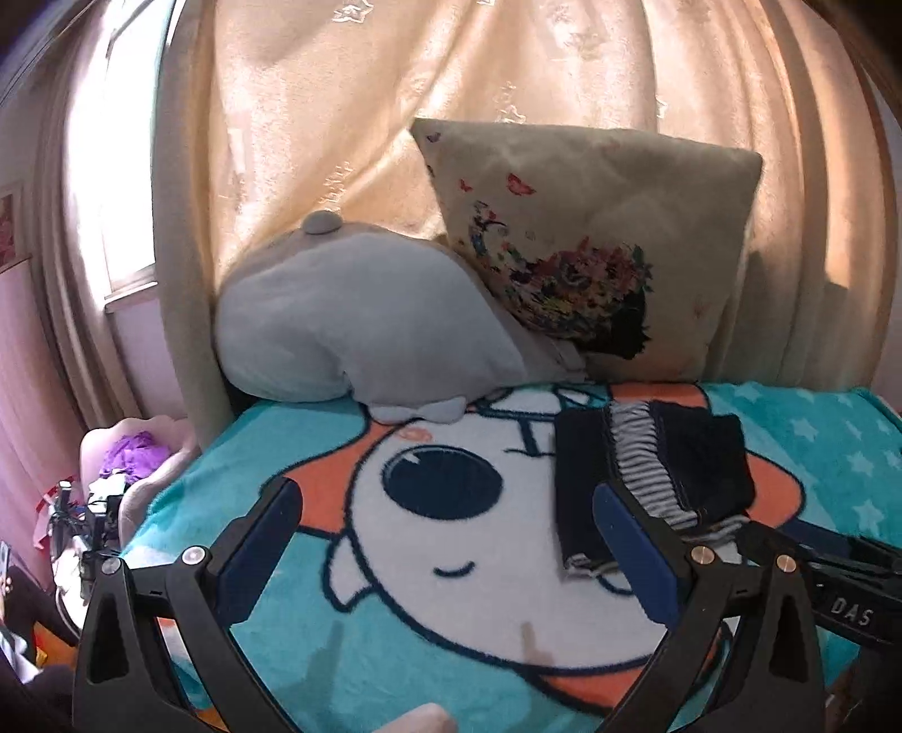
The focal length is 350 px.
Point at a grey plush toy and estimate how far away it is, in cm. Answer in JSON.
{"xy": [361, 316], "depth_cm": 32.7}
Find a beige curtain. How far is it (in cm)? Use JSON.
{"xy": [451, 85], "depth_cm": 35.6}
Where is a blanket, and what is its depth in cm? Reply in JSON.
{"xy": [451, 564], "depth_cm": 20.6}
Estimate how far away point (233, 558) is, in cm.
6.4
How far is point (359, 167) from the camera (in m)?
0.404
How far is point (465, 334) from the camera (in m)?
0.344
